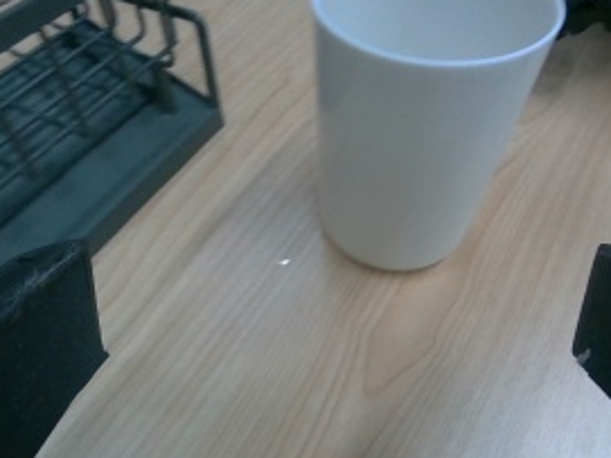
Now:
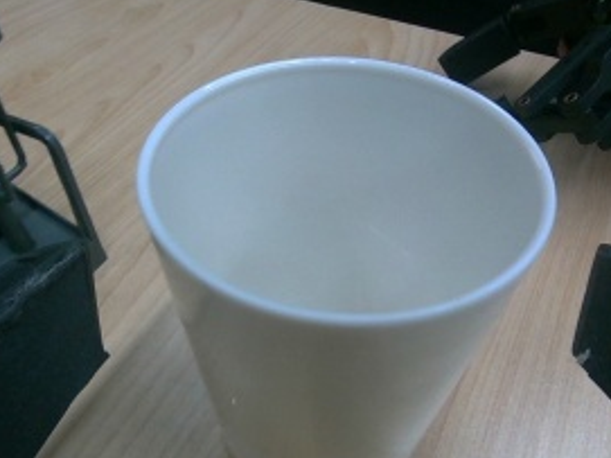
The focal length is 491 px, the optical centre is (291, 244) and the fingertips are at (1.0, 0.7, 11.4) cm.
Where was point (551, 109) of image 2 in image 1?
[585, 4]
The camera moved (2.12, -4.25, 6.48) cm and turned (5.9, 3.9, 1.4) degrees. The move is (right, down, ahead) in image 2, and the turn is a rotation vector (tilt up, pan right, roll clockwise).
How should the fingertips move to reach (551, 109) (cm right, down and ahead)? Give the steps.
Same point in image 1: (585, 4)
Lens distortion: too large to triangulate
Estimated depth ≈ 20.3 cm
Right of the camera = (x − centre x) × depth / focal length = (551 − 291) × 20.3 / 491 = 10.7 cm
Down from the camera = (y − centre y) × depth / focal length = (109 − 244) × 20.3 / 491 = -5.6 cm
From the fingertips = (right, down, depth) − fingertips = (10.7, -5.6, 20.3) − (1.0, 0.7, 11.4) = (9.7, -6.3, 8.9) cm
If I closed now, would that point be between the fingertips? no
